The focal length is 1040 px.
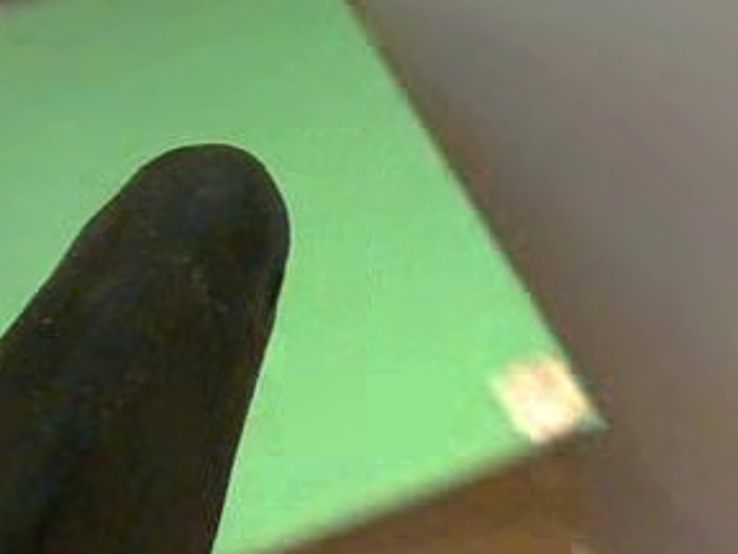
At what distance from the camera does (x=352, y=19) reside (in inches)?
20.41

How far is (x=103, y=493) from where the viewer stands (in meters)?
0.067

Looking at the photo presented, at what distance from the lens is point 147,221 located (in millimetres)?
85

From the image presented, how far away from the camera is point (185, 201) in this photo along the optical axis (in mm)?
90

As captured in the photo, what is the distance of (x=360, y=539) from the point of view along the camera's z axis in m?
0.345

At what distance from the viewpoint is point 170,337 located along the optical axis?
76 millimetres
